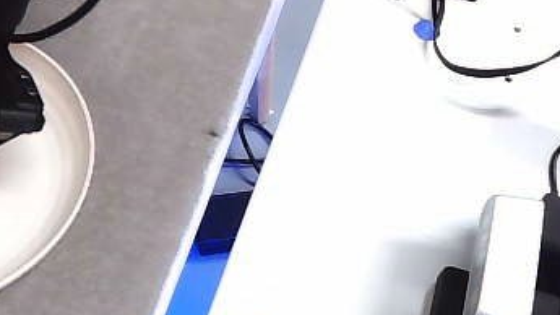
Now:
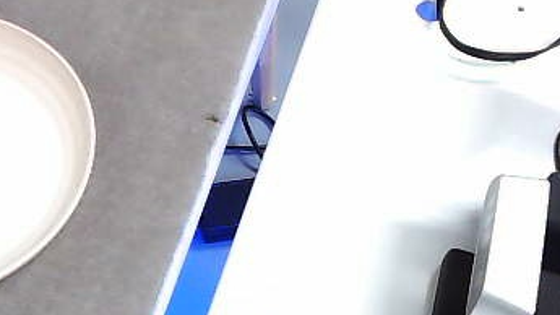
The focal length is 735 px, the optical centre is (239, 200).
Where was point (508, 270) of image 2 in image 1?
[503, 289]
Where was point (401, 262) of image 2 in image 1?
[397, 278]
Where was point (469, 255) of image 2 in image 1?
[464, 273]
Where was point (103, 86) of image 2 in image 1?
[102, 99]
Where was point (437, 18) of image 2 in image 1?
[433, 38]
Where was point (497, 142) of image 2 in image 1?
[493, 160]
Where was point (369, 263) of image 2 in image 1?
[364, 280]
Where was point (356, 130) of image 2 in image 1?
[353, 147]
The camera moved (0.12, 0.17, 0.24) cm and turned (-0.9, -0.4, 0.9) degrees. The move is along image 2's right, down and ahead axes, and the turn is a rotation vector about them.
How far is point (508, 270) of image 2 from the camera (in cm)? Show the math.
Match in image 1: (503, 289)
Lens distortion: small
Without the rotation = (503, 289) rotated by (0.9, 0.4, -0.9) degrees = (510, 273)
Parallax in y = 273 − 270 = 3 px, too small to triangulate
Depth by eye ≈ 33.5 cm
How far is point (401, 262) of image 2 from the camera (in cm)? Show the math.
Match in image 1: (397, 278)
Lens distortion: small
Without the rotation = (397, 278) rotated by (0.9, 0.4, -0.9) degrees = (403, 264)
Parallax in x = 403 − 401 = 2 px, too small to triangulate
Depth by eye ≈ 44.5 cm
